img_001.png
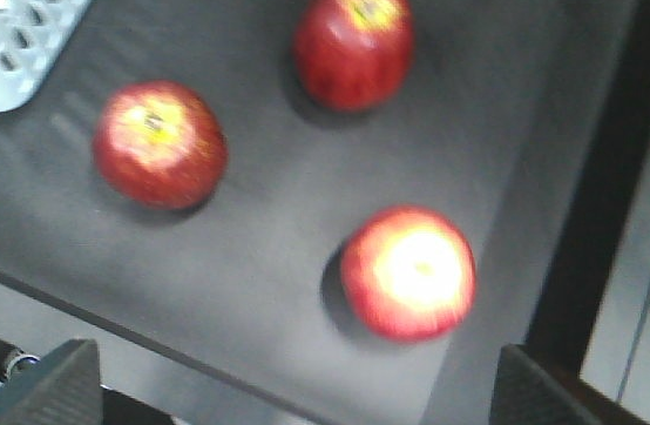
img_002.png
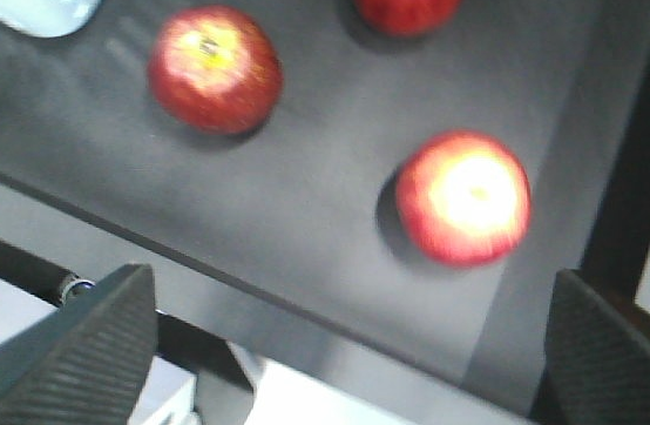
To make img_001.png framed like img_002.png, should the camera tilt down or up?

down

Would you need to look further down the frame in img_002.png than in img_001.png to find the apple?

no

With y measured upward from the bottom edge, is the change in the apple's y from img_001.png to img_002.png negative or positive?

positive

